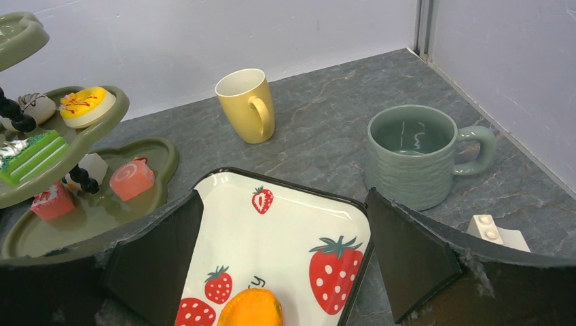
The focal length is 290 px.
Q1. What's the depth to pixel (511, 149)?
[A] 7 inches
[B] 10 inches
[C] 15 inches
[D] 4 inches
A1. [C]

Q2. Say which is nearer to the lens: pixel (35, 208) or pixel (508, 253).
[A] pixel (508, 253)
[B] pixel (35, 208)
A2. [A]

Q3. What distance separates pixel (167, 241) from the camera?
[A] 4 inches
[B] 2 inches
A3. [A]

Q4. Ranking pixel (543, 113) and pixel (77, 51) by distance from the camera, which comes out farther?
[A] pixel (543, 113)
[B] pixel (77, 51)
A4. [B]

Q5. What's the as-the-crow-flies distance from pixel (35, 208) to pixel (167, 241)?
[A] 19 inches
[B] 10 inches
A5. [A]

